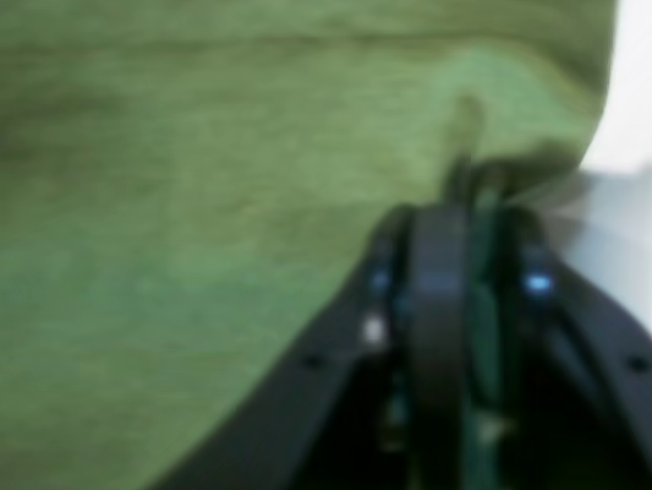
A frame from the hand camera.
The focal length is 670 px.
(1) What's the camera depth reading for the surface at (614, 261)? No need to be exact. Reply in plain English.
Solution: 115 mm or so.
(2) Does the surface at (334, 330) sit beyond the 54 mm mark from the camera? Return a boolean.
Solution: True
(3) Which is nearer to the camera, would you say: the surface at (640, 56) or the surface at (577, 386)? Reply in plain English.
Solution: Pretty sure it's the surface at (577, 386).
